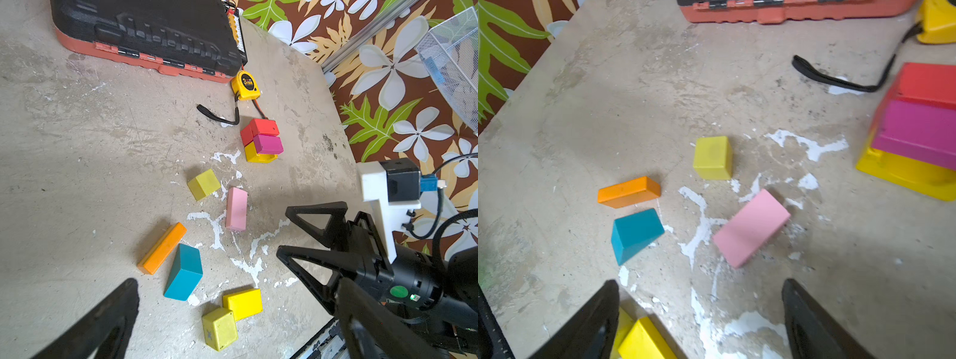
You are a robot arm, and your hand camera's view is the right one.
Give the lateral move that would center the gripper on the pink bar near column 750, row 227. Tell me briefly.
44 mm right or so.

Along the tool's pointing axis, how far past the tip is the orange bar near column 629, row 192? Tell me briefly.
Something like 112 mm.

To center the yellow block near column 644, row 341 on the gripper's axis, what sideways and vertical motion is required? Answer in a sentence.
Translate 42 mm left and 97 mm down.

Looking at the image, does the orange bar near column 629, row 192 sit to the right of the end effector? (yes/no)
no

What is the forward (approach-axis) distance from the jaw tips to the teal block near column 636, row 235? Tell me briefly.
Around 88 mm to go.

The lime cube near column 713, row 157 — how much sideways and how much up or down to line up? Tell me briefly.
Just 15 mm right and 17 mm up.

